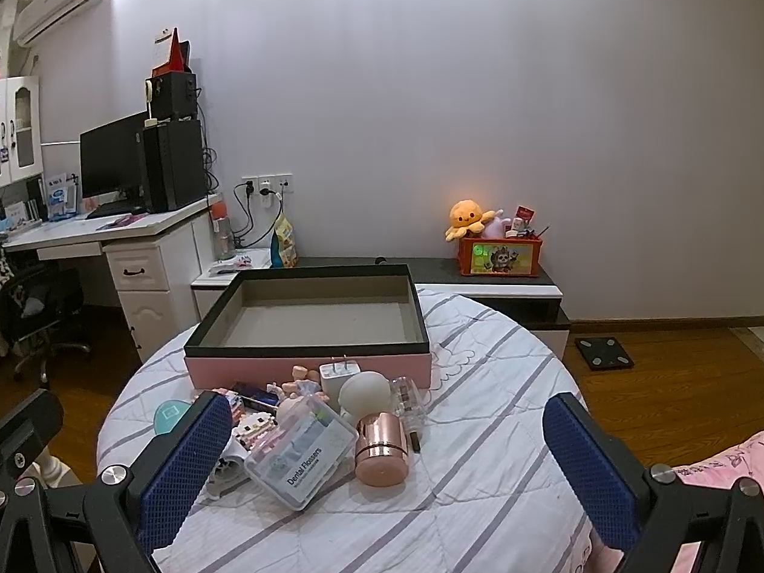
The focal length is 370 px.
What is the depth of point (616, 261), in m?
1.617
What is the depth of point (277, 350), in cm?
38.4
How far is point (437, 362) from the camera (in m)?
0.451
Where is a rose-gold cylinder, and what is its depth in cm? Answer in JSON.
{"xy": [383, 445], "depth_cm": 29.0}
